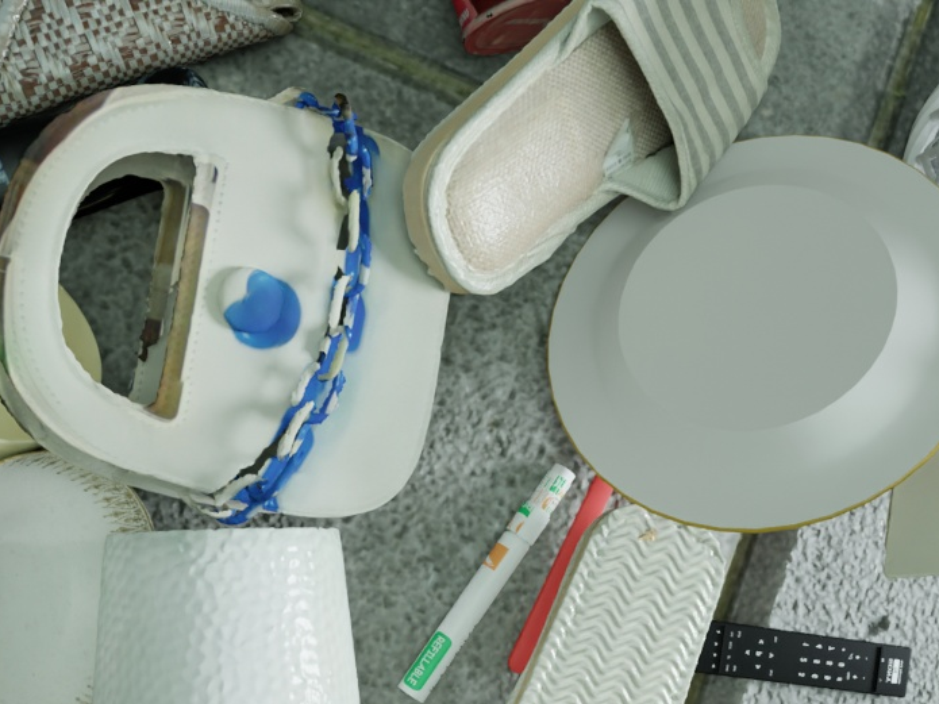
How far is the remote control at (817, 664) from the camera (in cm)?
71.3
